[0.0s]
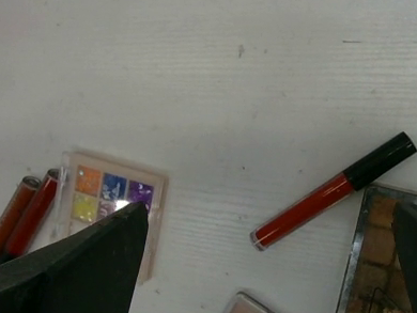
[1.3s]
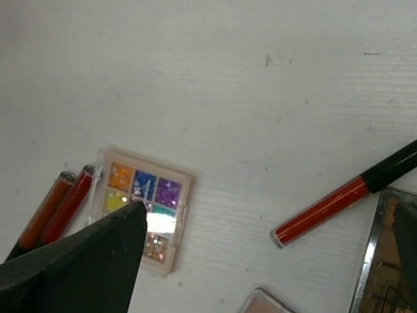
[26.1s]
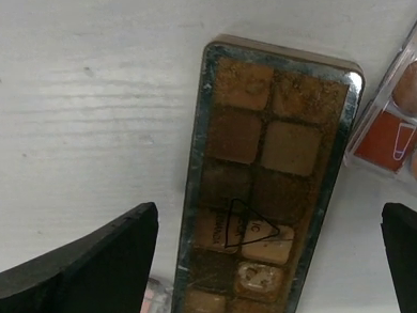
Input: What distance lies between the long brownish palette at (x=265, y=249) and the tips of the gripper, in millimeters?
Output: 21 millimetres
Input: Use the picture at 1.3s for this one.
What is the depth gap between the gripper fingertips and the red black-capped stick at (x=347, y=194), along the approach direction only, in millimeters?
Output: 60 millimetres
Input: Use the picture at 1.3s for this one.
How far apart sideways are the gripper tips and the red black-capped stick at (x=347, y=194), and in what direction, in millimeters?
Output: 46 millimetres right
